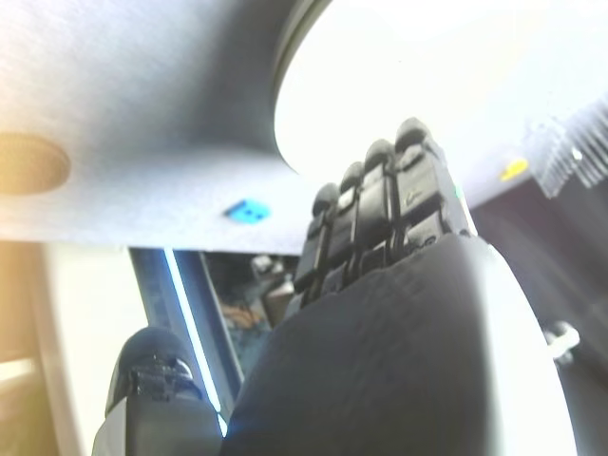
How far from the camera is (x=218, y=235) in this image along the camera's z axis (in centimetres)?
34.8

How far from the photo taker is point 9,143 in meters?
0.151

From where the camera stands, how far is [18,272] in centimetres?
51.8

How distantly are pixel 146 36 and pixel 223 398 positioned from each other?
540 millimetres

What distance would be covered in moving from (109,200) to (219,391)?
16.55 inches

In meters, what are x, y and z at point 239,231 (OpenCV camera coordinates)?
(-0.099, -0.013, 0.364)

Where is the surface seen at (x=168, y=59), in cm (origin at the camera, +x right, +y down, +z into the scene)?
(-7.7, -9.0, 15.2)

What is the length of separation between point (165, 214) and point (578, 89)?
1.650 ft

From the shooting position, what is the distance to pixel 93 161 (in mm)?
188

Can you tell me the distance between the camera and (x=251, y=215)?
0.320m

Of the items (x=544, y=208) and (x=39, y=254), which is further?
(x=544, y=208)

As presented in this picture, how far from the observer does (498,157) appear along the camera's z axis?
1.719 ft

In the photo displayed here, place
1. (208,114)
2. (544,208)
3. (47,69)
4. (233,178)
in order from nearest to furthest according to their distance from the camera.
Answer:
(47,69) → (208,114) → (233,178) → (544,208)

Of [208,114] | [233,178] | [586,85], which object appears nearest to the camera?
[208,114]

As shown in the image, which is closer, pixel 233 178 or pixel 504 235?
pixel 233 178

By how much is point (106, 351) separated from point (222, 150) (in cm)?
42.2

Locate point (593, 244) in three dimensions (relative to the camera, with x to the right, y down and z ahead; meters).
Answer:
(0.624, 0.004, 0.719)

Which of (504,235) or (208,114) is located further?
(504,235)

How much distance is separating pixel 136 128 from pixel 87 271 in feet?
1.412

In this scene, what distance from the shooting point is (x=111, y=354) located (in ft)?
1.543

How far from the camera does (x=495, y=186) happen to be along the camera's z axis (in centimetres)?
69.8

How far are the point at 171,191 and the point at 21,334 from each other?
504mm

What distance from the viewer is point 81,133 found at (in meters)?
0.168
